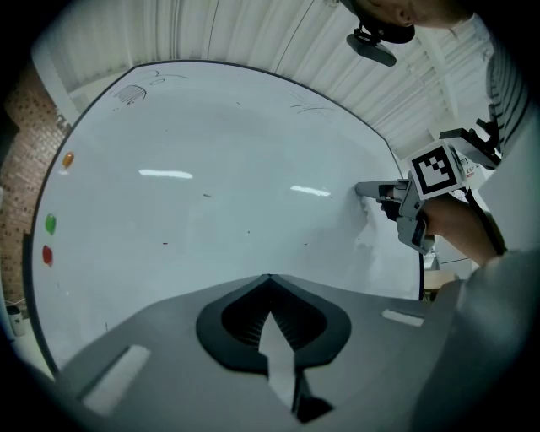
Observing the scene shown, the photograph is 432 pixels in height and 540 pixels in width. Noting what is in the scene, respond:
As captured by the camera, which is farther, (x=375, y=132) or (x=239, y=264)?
(x=375, y=132)

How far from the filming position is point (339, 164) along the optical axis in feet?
0.81

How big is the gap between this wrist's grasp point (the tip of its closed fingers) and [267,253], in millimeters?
39

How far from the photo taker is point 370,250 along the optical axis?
216 millimetres

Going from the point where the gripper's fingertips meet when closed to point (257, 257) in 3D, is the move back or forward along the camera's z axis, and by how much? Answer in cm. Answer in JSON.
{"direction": "forward", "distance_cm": 3.2}

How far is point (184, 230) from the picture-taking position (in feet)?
0.40

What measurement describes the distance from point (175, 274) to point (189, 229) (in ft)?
0.17

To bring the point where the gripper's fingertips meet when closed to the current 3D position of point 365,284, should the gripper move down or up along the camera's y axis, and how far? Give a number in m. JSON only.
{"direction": "down", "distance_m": 0.080}

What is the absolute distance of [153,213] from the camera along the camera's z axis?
0.11m

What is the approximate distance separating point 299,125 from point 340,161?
121mm

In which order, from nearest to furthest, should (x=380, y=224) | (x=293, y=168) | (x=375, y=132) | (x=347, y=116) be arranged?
(x=293, y=168)
(x=380, y=224)
(x=347, y=116)
(x=375, y=132)

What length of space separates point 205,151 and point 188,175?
0.04 meters

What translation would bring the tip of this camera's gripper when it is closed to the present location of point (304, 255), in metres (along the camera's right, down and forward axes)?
(0.037, 0.001, 0.052)

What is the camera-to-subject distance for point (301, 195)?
0.19 m

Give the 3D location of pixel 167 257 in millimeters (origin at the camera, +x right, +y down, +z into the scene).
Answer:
(-108, 45, 109)

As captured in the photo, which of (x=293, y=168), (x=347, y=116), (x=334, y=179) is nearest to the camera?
(x=293, y=168)

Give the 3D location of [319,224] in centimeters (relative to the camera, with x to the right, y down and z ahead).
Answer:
(7.4, 1.4, 18.4)

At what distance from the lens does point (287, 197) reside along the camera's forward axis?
0.579ft

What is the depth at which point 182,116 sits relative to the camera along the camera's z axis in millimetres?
154

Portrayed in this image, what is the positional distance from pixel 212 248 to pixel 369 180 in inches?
15.18

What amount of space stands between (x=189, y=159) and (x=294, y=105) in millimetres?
291

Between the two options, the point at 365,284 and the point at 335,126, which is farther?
the point at 335,126

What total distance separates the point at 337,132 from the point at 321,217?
0.28 meters

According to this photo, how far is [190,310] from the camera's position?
0.353 ft

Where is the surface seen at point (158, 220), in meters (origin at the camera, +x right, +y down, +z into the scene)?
(-0.124, 0.007, 0.114)

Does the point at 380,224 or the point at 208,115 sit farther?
the point at 380,224

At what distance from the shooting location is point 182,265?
0.11 m
